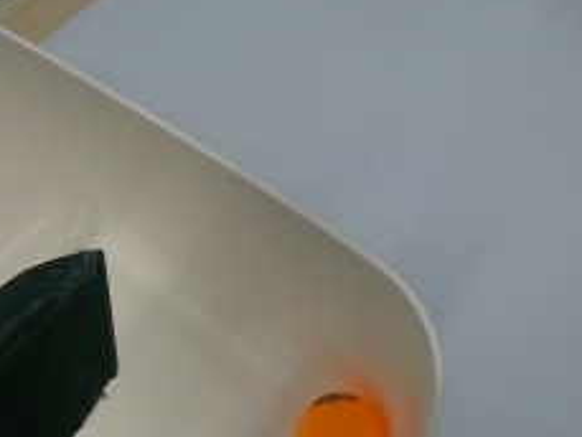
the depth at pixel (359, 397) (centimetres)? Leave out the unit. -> 23.9
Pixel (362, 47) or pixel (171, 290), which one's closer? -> pixel (171, 290)
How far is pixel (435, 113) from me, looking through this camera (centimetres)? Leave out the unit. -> 35.1
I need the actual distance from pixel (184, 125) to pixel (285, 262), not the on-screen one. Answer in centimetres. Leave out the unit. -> 21.0
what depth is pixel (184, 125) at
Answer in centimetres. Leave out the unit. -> 37.0
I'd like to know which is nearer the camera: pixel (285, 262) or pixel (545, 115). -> pixel (285, 262)
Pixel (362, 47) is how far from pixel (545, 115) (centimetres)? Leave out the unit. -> 13.2
